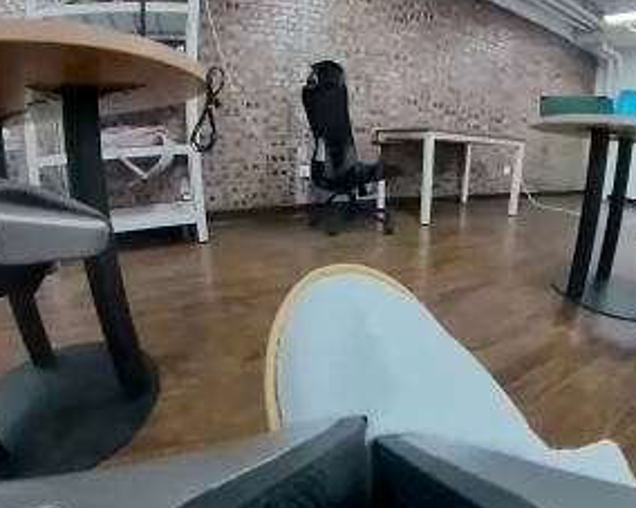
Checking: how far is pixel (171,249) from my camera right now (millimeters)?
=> 2121 mm, roughly.
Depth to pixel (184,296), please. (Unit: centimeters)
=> I'd estimate 144.6 cm.
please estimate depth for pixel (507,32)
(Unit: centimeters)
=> About 328.4 cm from the camera.
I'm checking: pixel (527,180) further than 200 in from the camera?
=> no
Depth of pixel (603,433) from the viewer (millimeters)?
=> About 571 mm.
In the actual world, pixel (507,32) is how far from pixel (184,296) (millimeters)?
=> Looks like 4461 mm.
